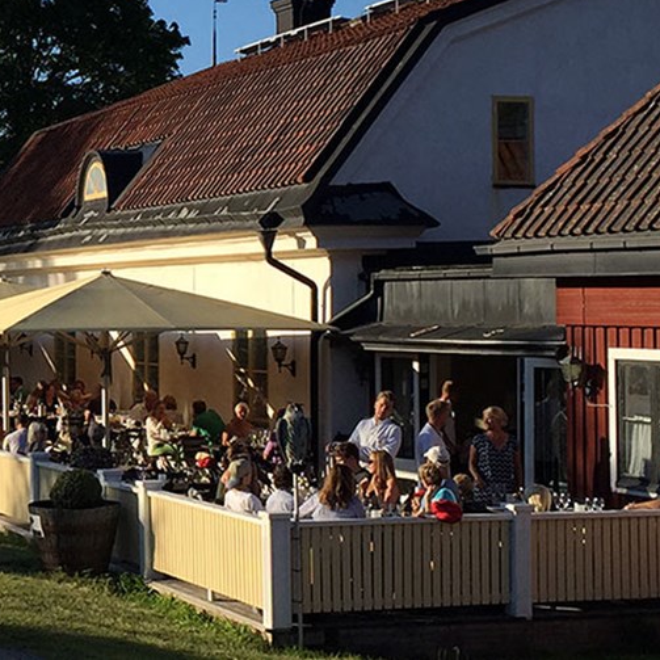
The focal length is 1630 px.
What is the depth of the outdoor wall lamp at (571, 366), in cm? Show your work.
Opposite edges: (571, 350), (571, 387)
Real size ≈ 35.2 cm
Size in pixels = 387 - 350 = 37 px
Distance = focal length × real size / size in pixels = 1630 × 35.2 / 37 = 1550.7 cm
